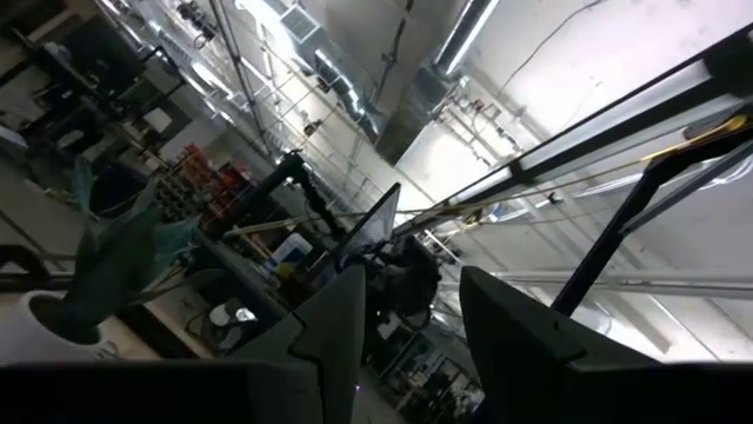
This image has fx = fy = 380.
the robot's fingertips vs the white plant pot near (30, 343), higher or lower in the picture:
higher
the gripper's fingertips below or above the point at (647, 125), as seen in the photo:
below
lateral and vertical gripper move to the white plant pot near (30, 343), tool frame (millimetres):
left by 348, then down by 184
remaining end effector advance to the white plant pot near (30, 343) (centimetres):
20
